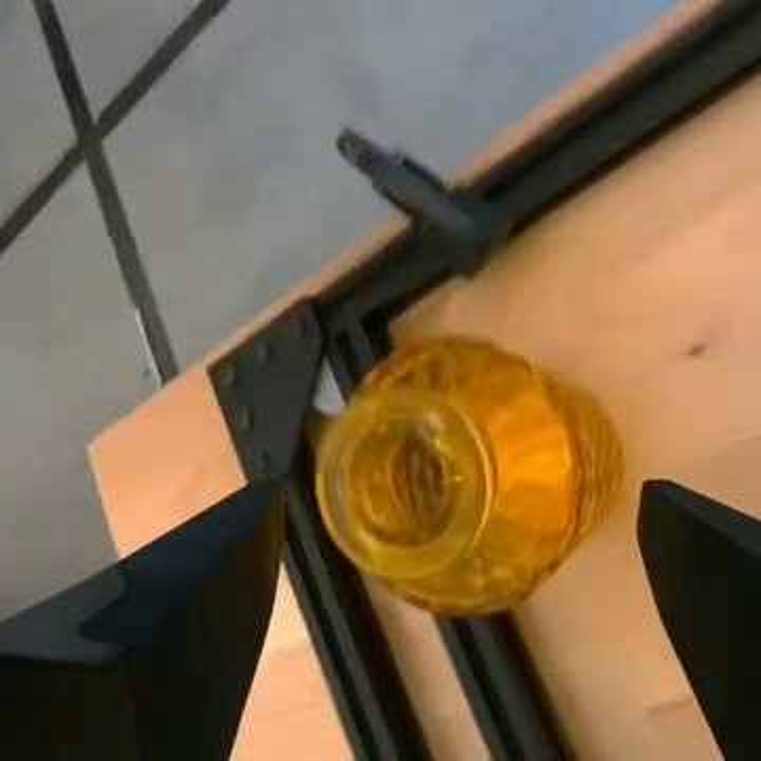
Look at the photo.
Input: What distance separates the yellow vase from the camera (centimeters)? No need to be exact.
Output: around 15 centimetres
